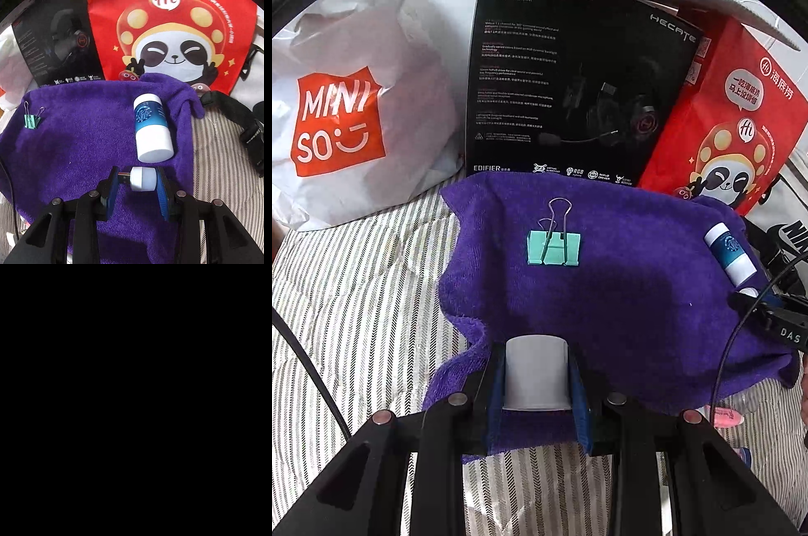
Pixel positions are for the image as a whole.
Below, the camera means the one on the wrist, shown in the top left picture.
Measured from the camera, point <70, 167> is 5.5 inches away.
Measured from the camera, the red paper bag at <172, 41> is 4.8 inches away.
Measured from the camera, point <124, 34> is 5.1 inches away.
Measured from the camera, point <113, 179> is 3.6 inches away.
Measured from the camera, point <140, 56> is 6.0 inches away.
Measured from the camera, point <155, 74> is 6.2 inches away.
